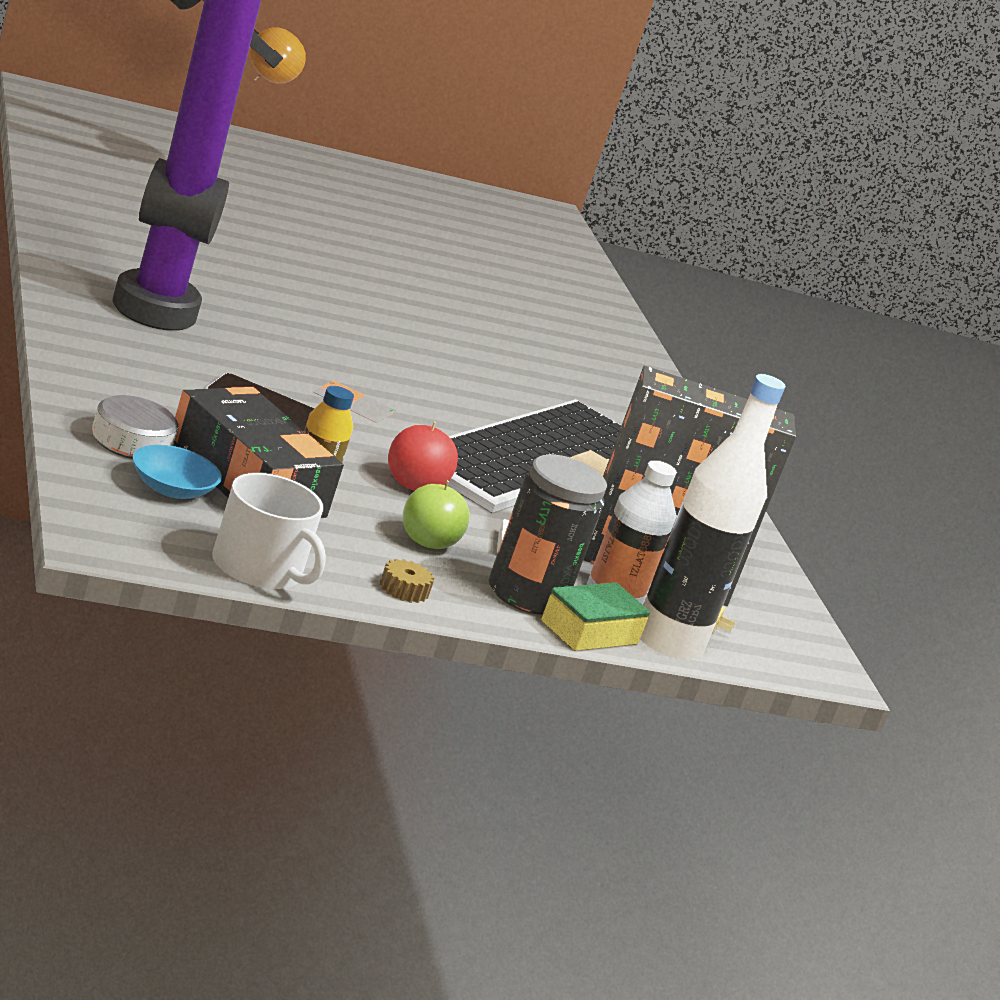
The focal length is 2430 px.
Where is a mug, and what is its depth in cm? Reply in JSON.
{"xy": [269, 532], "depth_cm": 230.5}
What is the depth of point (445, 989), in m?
3.055
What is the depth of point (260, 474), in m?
2.369
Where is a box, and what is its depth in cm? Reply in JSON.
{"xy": [253, 440], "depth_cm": 246.5}
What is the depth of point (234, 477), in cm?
246.7
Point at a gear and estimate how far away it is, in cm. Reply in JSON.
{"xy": [406, 580], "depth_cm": 239.2}
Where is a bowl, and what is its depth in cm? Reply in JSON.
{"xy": [176, 471], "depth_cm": 248.1}
